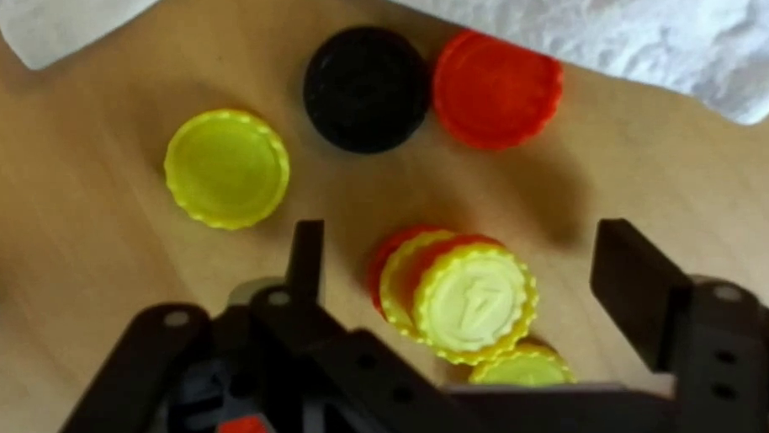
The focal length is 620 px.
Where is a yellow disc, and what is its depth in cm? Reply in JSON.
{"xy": [228, 161], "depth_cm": 15.9}
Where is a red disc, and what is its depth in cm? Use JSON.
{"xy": [497, 85], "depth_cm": 15.1}
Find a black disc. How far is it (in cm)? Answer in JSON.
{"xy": [366, 77], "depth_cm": 15.1}
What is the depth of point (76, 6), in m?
0.14
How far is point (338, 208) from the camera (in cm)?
16.7
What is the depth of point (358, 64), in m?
0.15
